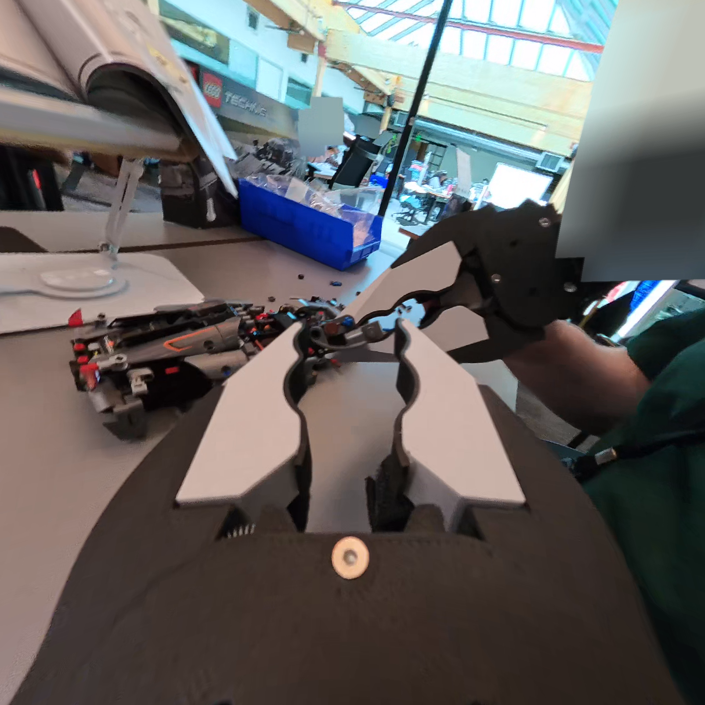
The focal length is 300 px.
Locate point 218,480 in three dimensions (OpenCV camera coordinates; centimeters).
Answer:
(-3.0, 2.8, 6.5)

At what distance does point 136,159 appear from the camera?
325 mm

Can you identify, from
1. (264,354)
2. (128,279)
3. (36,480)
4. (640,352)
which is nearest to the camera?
(264,354)

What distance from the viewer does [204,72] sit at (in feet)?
1.570

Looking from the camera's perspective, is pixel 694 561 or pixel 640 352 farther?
pixel 640 352

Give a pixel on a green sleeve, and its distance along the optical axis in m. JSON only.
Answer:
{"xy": [667, 381], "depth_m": 0.219}

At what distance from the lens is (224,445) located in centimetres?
7.3

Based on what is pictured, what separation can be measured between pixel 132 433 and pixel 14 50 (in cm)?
27.1

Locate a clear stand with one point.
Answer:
(84, 278)

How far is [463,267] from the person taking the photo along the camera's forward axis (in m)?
0.189

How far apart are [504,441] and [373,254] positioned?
829mm

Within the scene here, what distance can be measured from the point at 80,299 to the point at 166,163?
36.1cm

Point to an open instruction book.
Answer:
(114,76)

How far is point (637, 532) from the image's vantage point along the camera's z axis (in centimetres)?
18.3

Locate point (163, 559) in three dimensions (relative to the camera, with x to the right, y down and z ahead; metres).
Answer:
(-0.034, 0.037, 0.052)

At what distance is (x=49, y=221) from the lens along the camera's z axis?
1.476 feet

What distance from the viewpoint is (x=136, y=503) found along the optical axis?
0.199 ft

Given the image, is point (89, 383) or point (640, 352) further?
point (640, 352)

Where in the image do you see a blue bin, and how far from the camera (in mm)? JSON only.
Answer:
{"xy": [305, 225], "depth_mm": 618}

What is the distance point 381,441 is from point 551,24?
262.02 inches

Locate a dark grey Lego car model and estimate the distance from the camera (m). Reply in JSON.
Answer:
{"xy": [160, 354], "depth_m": 0.223}

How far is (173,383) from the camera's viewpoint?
0.774ft
